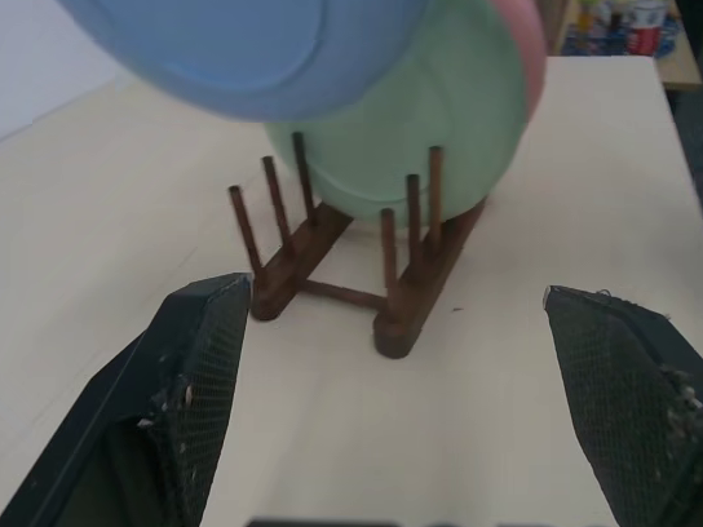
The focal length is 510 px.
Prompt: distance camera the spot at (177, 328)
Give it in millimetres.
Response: Close to 73 mm.

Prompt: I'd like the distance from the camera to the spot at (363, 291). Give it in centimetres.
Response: Close to 35.5 cm.

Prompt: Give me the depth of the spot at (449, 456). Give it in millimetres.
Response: Around 248 mm.

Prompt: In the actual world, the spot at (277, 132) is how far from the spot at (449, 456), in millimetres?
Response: approx 223 mm

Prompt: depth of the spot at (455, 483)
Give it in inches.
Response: Around 9.3 in.

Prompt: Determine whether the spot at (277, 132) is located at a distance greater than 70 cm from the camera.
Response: No

